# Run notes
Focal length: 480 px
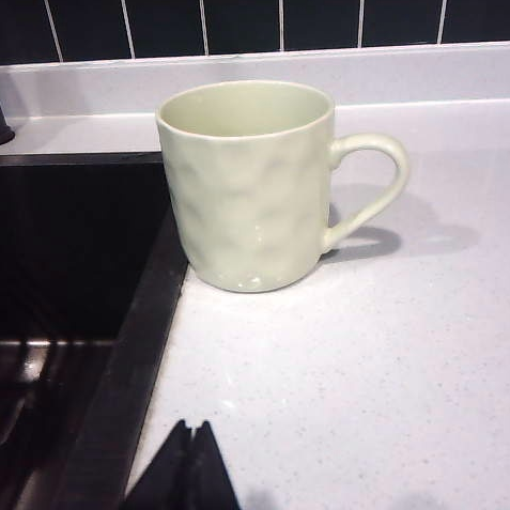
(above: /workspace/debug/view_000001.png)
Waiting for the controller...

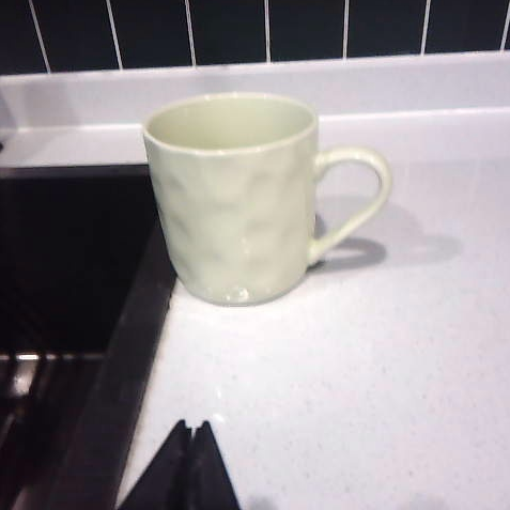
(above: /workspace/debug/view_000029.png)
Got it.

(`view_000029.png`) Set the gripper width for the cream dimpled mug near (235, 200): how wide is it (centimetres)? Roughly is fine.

12

